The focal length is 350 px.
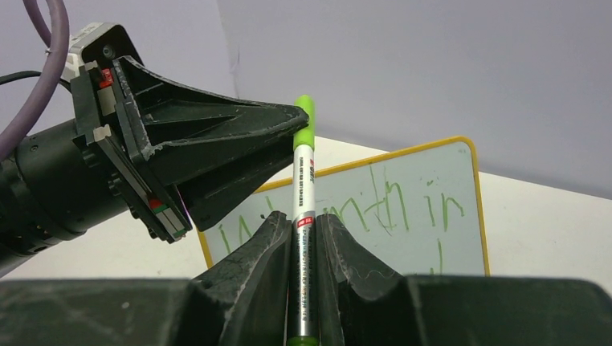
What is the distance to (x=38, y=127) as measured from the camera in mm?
556

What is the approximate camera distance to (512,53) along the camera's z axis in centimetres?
53.7

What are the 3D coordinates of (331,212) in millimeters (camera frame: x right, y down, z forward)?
(25, 39, 347)

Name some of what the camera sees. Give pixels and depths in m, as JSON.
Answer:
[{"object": "cap", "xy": [304, 136], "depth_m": 0.178}, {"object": "whiteboard", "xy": [442, 234], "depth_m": 0.378}]

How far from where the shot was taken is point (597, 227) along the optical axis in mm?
518

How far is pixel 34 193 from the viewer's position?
0.166 m

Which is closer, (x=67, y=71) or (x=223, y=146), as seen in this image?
(x=223, y=146)

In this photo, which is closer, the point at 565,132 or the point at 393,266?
the point at 393,266

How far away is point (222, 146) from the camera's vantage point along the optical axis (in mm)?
166

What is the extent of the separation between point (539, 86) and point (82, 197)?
62.2 cm

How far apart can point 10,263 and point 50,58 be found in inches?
4.11

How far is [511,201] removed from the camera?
1.919 feet

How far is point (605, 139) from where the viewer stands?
0.532 m

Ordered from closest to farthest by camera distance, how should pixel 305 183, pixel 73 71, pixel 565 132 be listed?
pixel 305 183 < pixel 73 71 < pixel 565 132

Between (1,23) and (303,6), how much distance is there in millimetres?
479

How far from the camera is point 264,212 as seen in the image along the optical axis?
0.334m

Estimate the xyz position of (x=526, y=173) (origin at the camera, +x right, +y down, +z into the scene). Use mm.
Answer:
(403, 0, 625)

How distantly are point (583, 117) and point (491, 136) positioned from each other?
13.5cm
